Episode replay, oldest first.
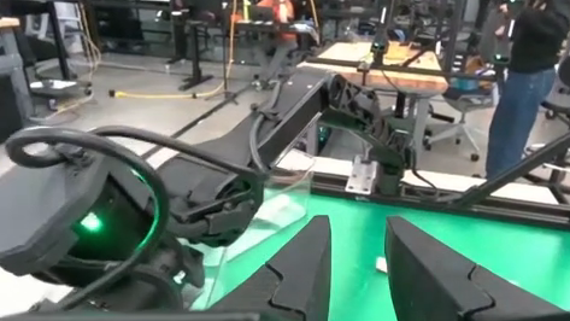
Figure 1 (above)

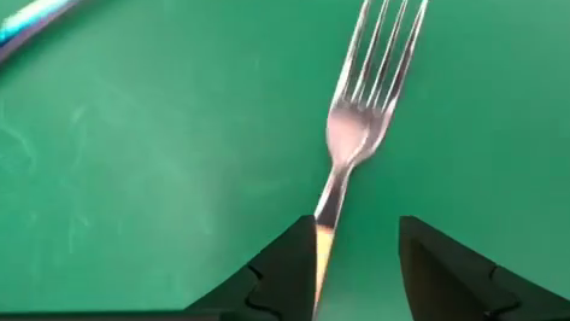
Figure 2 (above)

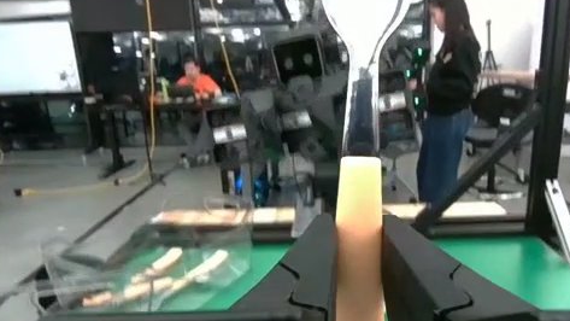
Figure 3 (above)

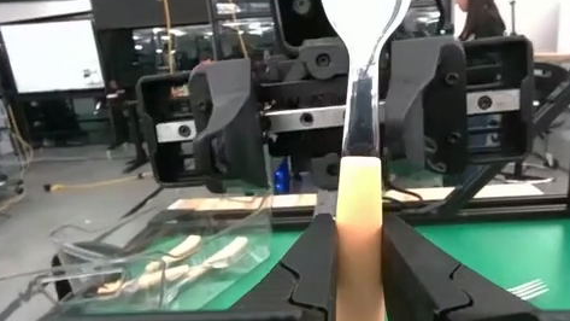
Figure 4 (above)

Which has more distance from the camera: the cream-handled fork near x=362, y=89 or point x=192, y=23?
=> Point x=192, y=23.
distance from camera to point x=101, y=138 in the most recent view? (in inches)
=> 190.2 inches.
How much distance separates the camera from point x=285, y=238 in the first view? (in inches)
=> 25.1 inches.
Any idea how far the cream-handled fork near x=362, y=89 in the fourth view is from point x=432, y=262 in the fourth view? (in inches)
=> 2.4 inches.
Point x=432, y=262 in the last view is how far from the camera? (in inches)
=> 2.9 inches.
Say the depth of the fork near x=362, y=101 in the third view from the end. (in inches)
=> 5.7 inches.
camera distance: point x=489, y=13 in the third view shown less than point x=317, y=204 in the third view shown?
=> No.
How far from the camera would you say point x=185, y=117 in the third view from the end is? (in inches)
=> 6.2 inches.
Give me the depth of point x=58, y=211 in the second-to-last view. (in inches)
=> 124.3 inches.
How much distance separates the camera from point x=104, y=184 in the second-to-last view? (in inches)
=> 149.4 inches.
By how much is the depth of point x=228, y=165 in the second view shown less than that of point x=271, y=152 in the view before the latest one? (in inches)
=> 7.4 inches.
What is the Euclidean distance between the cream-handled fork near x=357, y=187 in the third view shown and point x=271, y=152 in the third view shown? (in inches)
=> 9.5 inches.
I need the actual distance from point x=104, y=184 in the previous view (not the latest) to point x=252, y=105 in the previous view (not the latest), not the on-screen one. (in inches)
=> 151.0 inches.
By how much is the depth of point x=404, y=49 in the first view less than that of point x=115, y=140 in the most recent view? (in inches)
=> 91.7 inches.
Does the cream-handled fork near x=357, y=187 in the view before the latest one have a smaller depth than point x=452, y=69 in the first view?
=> Yes.
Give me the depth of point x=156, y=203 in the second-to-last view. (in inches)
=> 127.0 inches.
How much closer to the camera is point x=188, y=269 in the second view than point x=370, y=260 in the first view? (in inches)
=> 17.1 inches.
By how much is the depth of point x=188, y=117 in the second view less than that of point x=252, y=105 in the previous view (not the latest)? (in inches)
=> 7.1 inches.
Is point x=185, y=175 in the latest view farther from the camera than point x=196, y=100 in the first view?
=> No.
